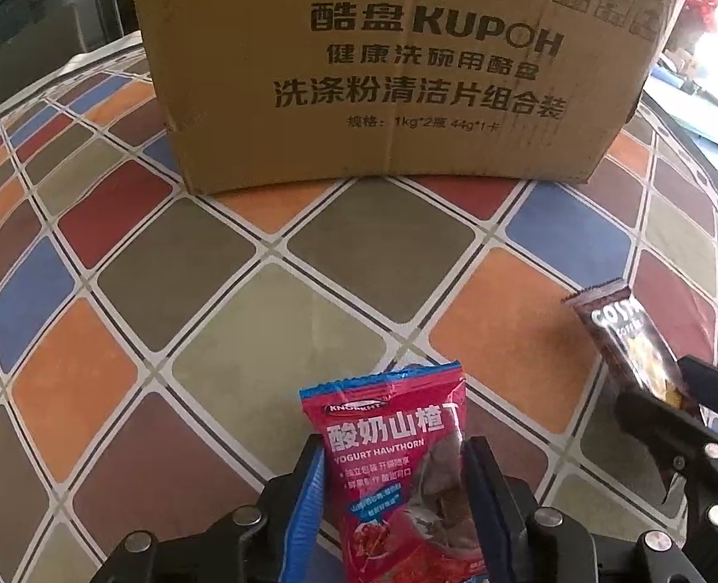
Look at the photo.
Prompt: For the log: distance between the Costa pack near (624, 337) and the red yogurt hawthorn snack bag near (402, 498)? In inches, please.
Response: That's roughly 4.2 in.

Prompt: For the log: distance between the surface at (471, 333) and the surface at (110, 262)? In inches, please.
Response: That's roughly 7.0 in.

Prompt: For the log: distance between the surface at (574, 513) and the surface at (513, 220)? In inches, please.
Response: That's roughly 5.5 in.

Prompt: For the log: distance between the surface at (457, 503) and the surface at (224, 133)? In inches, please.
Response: That's roughly 6.6 in.

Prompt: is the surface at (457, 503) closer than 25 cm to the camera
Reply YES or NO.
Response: YES.

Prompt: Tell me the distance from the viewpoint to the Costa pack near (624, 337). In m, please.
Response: Depth: 0.124 m.

